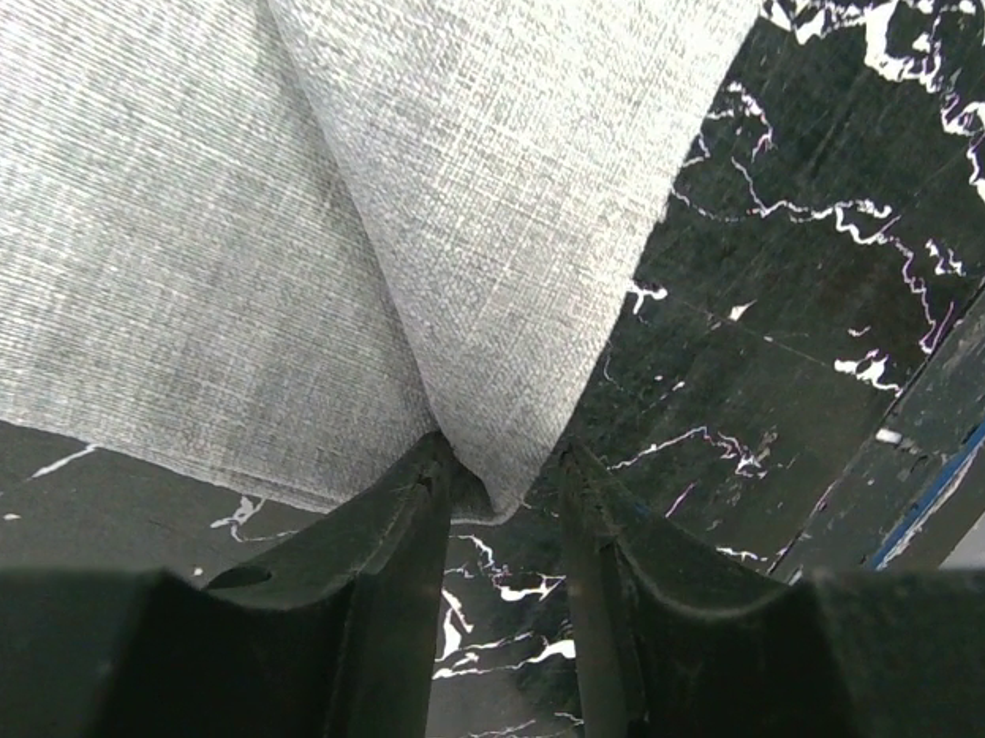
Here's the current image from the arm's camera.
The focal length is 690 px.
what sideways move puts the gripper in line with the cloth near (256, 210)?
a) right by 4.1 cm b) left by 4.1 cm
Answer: b)
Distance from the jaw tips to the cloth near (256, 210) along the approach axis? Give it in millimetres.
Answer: 13 mm
